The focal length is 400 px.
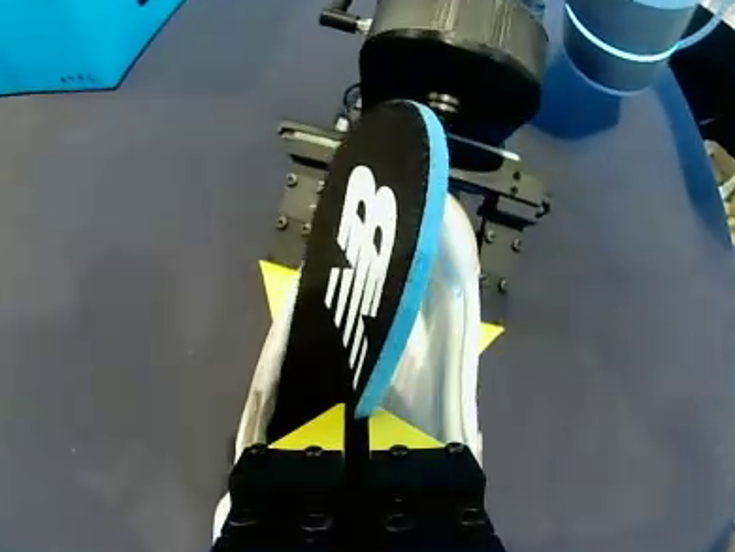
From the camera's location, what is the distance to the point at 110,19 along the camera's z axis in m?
0.243

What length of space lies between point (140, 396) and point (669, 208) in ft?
1.492

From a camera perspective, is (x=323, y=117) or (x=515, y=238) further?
(x=323, y=117)

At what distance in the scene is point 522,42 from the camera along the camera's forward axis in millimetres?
104

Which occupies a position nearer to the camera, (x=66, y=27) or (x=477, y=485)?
(x=477, y=485)

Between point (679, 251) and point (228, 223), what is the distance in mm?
375

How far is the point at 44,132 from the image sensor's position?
26.9cm

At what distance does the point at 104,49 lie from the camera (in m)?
0.254

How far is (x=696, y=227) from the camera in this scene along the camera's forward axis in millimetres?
291

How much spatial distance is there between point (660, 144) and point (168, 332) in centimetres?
48.1

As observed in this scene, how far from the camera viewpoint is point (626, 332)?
24.9 cm

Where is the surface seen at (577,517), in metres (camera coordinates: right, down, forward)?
(0.139, 0.162, 0.202)

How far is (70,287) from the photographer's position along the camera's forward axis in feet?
0.741

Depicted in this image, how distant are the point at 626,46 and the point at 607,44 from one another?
0.049ft

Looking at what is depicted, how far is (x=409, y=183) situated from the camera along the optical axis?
0.092 m

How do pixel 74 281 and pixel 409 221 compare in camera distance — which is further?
pixel 74 281

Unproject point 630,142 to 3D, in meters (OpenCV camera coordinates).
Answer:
(0.262, -0.128, 0.317)
